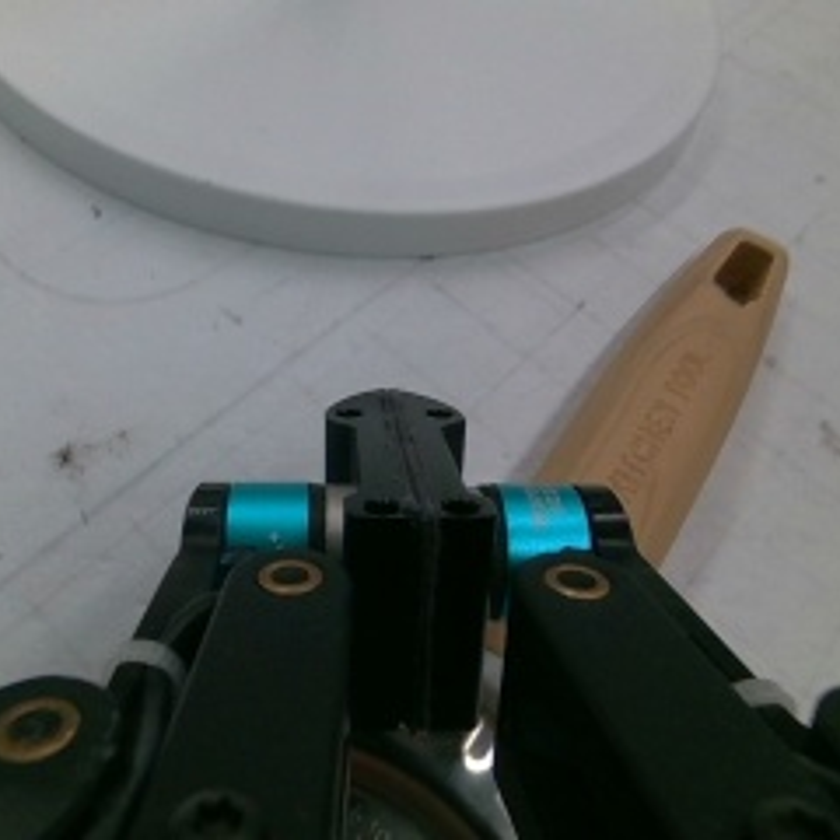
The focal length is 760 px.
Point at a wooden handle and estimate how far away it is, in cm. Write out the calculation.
Location: (645, 428)
Endpoints: (620, 346), (734, 414)
Span in pixels = √((734 - 620)² + (414 - 346)²) = 133 px
Physical span ≈ 2.2 cm
Depth = focal length × physical span / span in pixels = 760 × 2.2 / 133 = 12.6 cm
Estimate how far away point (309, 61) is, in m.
0.18
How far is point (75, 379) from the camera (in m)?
0.14
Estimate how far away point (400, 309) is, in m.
0.15
